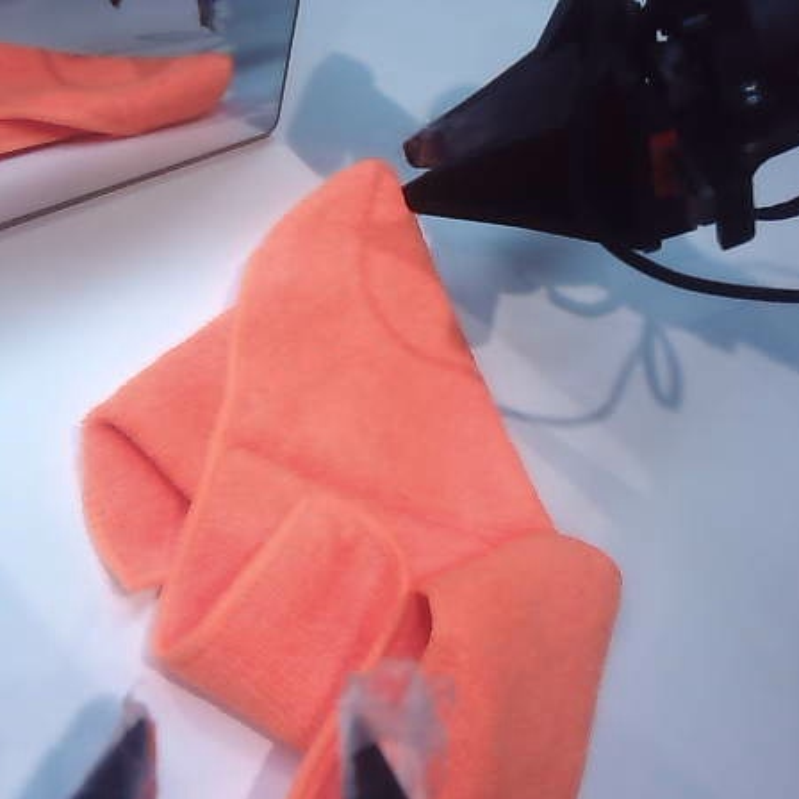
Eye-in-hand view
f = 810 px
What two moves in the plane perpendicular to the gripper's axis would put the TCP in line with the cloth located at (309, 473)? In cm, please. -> Right: 0.2 centimetres and down: 5.7 centimetres.
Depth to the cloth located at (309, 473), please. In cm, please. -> 25.7 centimetres.
